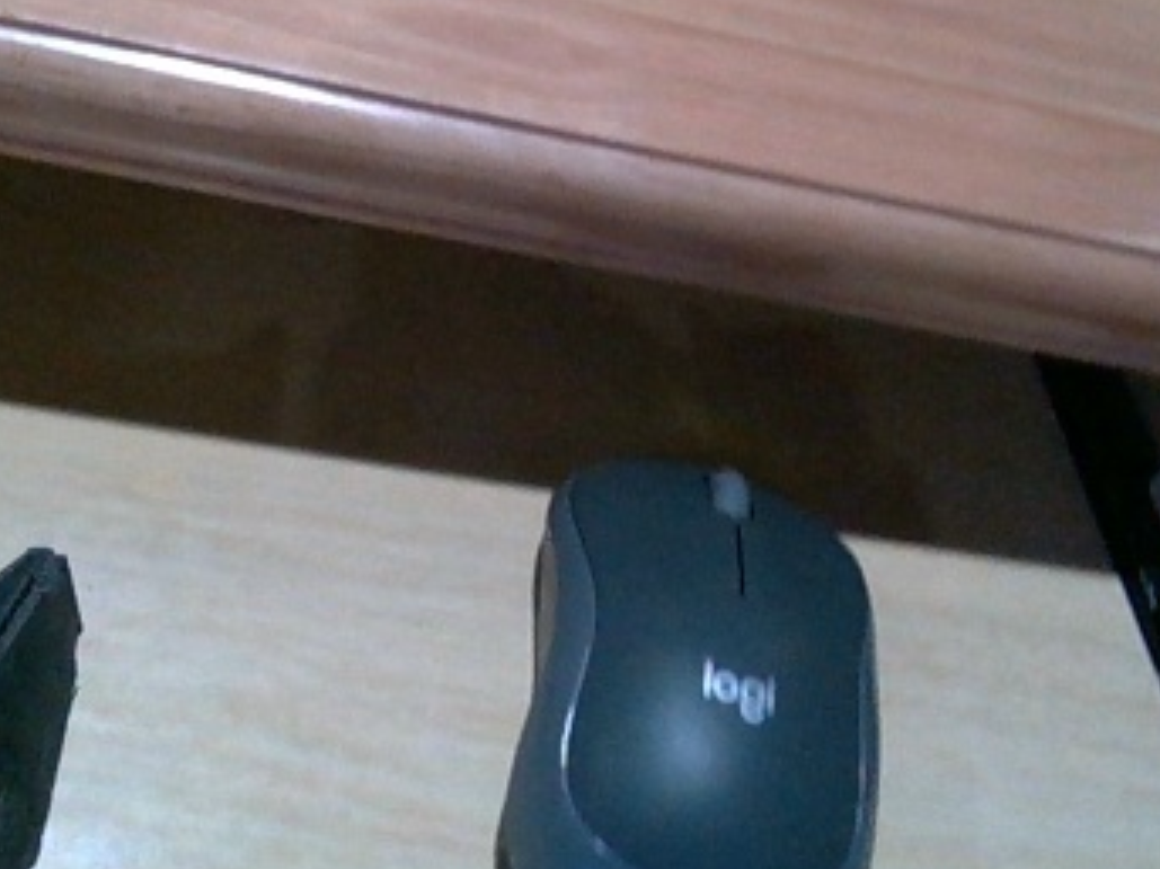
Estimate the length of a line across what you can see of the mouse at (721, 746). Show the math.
Actual span: about 5.3 cm
Edges: (527, 719), (878, 769)
Apparent span = sqrt((878 - 527)^2 + (769 - 719)^2) = 355 px
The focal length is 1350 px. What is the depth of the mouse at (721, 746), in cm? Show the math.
Distance from the camera = focal length * actual span / apparent span = 1350 * 5.3 / 355 = 20.2 cm
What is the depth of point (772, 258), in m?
0.220
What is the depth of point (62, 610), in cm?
10.0
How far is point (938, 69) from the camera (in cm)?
26.2
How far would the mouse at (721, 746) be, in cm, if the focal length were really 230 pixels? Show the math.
Distance from the camera = focal length * actual span / apparent span = 230 * 5.3 / 355 = 3.4 cm
